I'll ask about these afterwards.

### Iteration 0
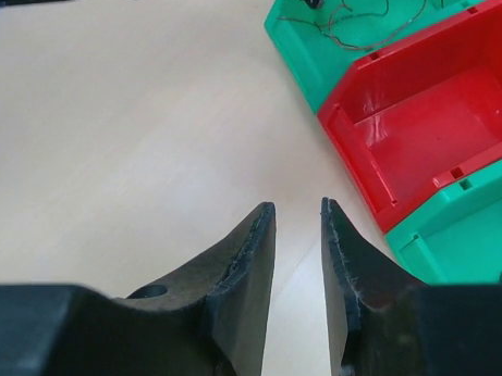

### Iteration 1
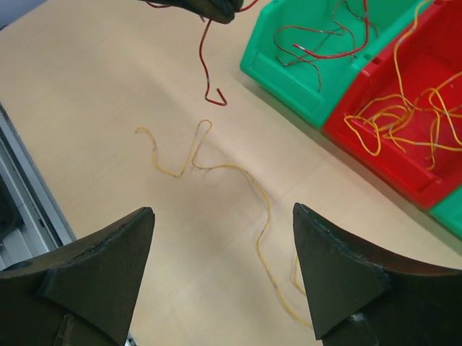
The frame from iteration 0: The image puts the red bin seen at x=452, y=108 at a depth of 0.389 m.
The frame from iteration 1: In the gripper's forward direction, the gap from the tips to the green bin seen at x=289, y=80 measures 0.184 m.
